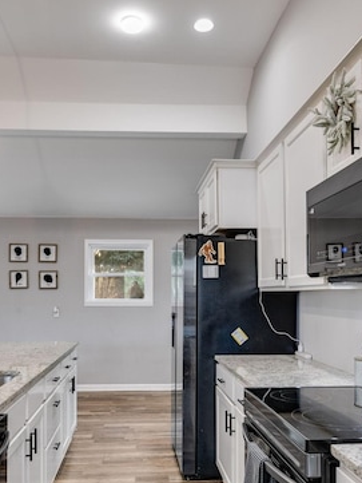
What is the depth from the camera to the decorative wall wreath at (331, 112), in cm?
175.5
